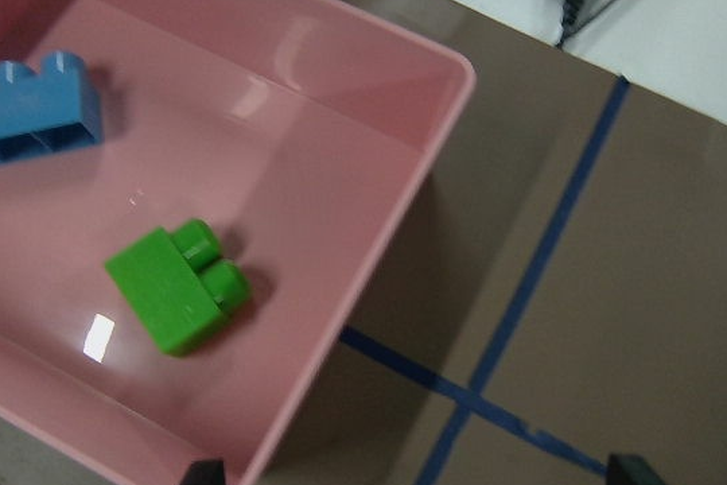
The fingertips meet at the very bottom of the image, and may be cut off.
Measure the sideways offset of the blue block from the jaws. Answer in cm. No need to be exact.

21 cm to the left

Along the gripper's axis, how far is the blue block ahead of the jaws in cm? No need to be exact.

21 cm

